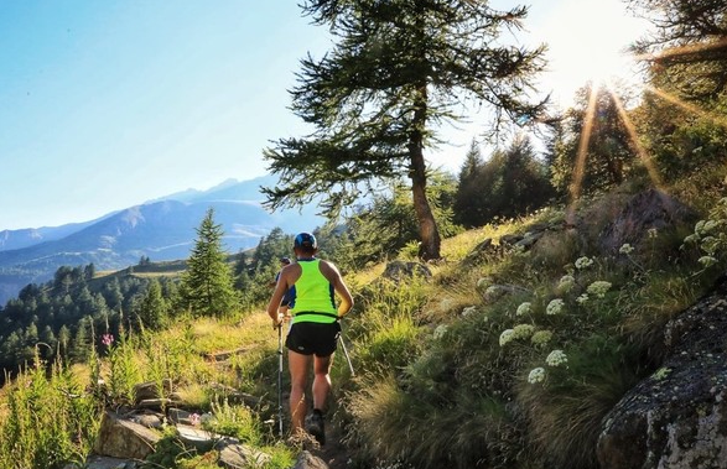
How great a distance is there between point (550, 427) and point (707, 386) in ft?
4.22

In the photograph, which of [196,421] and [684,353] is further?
[196,421]

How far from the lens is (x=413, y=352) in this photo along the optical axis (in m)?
6.74

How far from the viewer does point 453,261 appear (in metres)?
11.5

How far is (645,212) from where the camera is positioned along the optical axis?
21.1 ft

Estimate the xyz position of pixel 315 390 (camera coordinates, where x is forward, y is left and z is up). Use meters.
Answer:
(6.01, 0.63, -2.03)

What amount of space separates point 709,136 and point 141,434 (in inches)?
399

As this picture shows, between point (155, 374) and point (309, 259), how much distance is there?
3.34 metres

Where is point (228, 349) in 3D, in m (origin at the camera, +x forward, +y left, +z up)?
(10.95, 3.17, -2.71)

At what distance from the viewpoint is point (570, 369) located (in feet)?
12.9

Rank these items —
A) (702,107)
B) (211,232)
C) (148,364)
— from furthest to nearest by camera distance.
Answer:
(211,232)
(702,107)
(148,364)

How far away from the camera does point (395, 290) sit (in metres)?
9.56

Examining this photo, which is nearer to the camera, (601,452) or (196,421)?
(601,452)

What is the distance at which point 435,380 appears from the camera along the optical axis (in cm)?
549

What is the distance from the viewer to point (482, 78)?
15655mm

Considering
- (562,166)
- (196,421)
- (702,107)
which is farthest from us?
(562,166)

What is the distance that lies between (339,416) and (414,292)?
3.33m

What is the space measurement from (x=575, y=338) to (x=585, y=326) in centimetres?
17

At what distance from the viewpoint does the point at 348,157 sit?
15595 mm

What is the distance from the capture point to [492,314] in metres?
5.94

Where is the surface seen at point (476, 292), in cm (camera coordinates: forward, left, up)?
(741, -180, -93)

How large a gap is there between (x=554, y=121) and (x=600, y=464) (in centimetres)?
1503

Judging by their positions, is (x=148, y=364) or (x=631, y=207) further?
(x=148, y=364)
